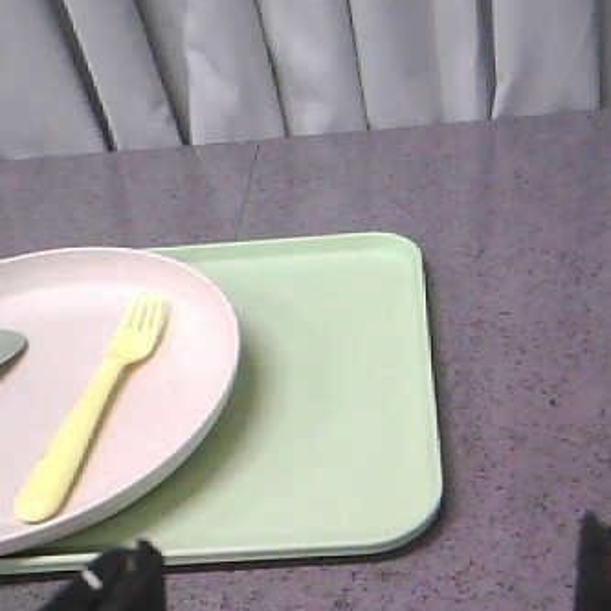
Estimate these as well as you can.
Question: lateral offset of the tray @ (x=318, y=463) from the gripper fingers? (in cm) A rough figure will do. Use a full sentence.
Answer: In the left-right direction, the tray @ (x=318, y=463) is displaced from the claw by 2 cm to the left.

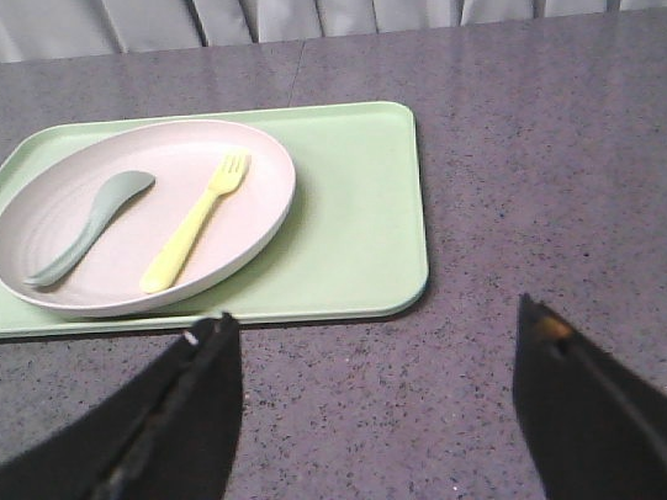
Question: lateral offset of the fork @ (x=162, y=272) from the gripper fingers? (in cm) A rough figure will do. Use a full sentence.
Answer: In the left-right direction, the fork @ (x=162, y=272) is displaced from the claw by 15 cm to the left.

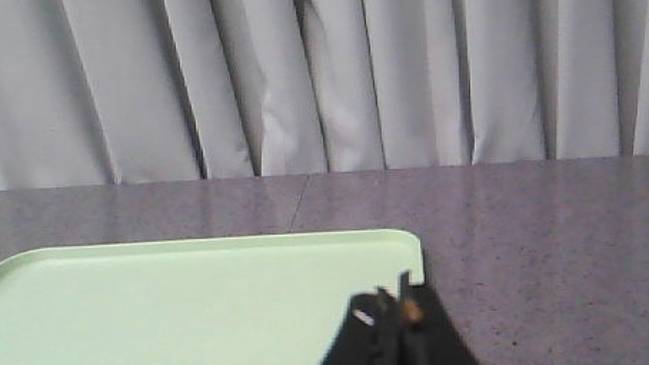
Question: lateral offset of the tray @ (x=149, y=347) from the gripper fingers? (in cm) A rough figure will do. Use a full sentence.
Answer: In the left-right direction, the tray @ (x=149, y=347) is displaced from the claw by 17 cm to the left.

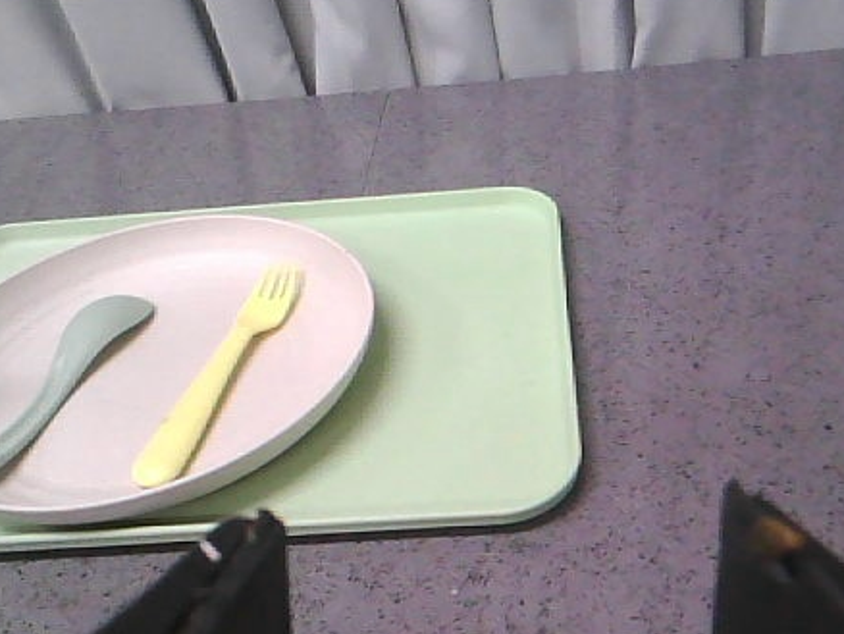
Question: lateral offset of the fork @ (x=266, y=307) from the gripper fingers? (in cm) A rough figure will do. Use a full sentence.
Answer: In the left-right direction, the fork @ (x=266, y=307) is displaced from the claw by 12 cm to the left.

